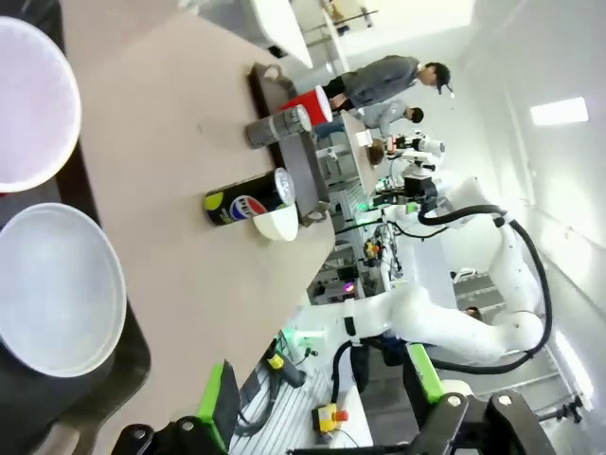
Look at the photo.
What's the depth of pixel column 571, row 184 in this frame (millimeters)? Roughly is fine. About 2465 mm.
Depth-wise, which is further back, pixel column 511, row 427 or pixel column 588, row 306? Pixel column 588, row 306 is deeper.
How distant is pixel column 86, row 259 from pixel column 511, row 427 (millimeters)? Roughly is fine. Looks like 297 mm.
What's the depth to pixel column 86, row 259 (millimeters)? Roughly is fine. It's 251 mm away.
Can you tell how far pixel column 167, row 61 is from the camera (millimeters)? Roughly is fine. I'd say 450 mm.
Which has the lower depth value, pixel column 129, row 341 or pixel column 124, row 128? Pixel column 129, row 341, it seems.
Distance from pixel column 124, row 128 to pixel column 571, row 184 (millimeters)? Roughly is fine. Just about 3519 mm.
